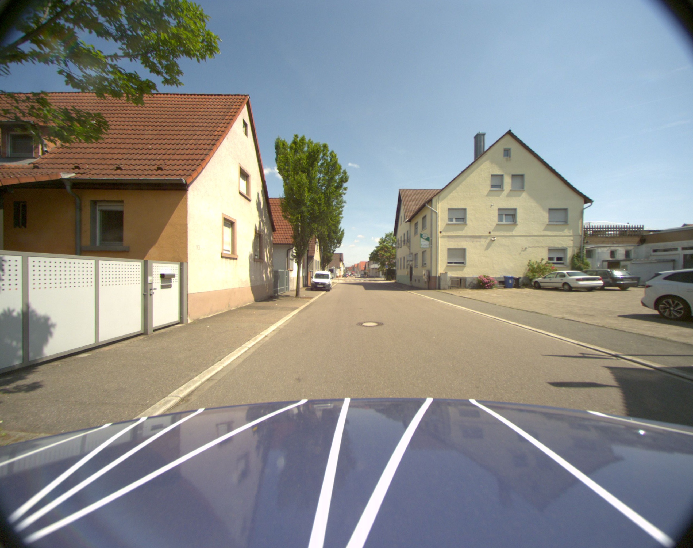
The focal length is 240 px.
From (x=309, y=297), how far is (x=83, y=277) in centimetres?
1194

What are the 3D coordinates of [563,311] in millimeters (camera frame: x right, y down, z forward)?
(9060, 1439, 10238)

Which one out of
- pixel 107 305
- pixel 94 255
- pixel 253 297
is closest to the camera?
pixel 107 305

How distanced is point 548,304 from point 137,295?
1594 cm

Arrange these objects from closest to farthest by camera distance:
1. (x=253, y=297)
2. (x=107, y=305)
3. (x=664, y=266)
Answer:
(x=107, y=305), (x=253, y=297), (x=664, y=266)

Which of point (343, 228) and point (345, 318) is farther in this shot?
point (343, 228)

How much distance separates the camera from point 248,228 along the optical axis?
11.3 meters

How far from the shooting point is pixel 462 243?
2142 cm

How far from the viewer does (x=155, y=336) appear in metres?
6.18

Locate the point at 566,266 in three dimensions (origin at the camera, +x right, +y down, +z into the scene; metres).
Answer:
(19.03, -0.85, 21.13)

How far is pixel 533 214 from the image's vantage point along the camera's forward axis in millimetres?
21184

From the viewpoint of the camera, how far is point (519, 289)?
1943cm

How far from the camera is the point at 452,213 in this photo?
21.5 metres

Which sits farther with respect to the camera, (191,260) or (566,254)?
(566,254)

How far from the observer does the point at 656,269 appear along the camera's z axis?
1893 centimetres

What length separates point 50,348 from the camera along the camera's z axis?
3932 mm

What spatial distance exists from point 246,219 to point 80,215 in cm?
516

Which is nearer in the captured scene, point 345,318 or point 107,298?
point 107,298

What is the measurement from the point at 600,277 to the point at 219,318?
2246 centimetres

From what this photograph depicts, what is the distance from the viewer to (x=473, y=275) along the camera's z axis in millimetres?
21537

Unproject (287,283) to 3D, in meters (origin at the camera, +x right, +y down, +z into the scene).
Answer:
(-4.80, 0.56, 19.30)

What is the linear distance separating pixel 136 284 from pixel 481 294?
1838cm

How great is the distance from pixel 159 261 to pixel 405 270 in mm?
29646
